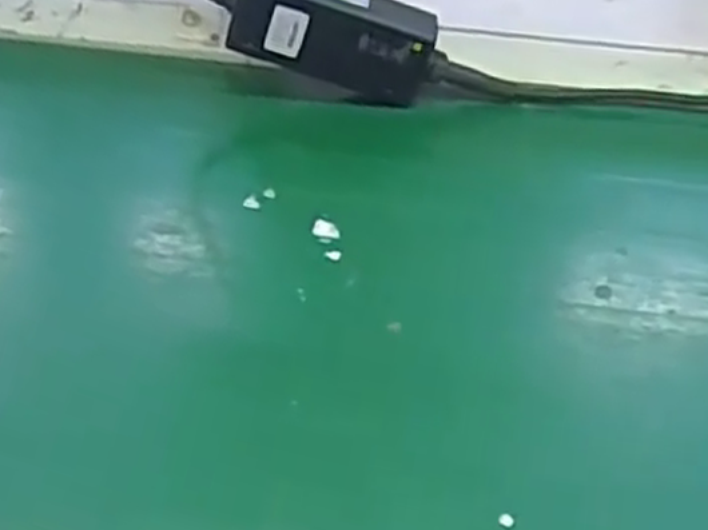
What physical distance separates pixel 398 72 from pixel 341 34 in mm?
40

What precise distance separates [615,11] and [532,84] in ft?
0.396

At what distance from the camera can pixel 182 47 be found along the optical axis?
2.119 ft

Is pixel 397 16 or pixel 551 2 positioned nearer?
pixel 397 16

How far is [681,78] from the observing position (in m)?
0.618

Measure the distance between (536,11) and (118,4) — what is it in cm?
28.1

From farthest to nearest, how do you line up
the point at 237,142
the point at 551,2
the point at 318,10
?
the point at 551,2
the point at 237,142
the point at 318,10

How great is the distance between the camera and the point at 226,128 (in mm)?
628

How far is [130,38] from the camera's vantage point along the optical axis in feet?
2.149

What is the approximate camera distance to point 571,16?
0.679 m

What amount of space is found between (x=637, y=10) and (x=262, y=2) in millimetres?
270

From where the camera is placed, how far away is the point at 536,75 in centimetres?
61.0

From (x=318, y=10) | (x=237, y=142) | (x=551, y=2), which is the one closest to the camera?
(x=318, y=10)

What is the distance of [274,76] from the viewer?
2.112ft

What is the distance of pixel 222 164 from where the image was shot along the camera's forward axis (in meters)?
0.625

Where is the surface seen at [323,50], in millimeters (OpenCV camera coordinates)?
(-17, -123, 579)

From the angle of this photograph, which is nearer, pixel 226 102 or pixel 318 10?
pixel 318 10

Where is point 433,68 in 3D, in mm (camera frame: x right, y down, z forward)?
(47, -115, 593)

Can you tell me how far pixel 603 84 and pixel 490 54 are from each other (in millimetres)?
72

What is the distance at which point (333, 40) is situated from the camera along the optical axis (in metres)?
0.576

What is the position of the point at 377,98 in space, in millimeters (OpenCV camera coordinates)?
(14, -98, 595)

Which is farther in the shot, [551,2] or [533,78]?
[551,2]

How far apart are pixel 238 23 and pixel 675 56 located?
0.274 m
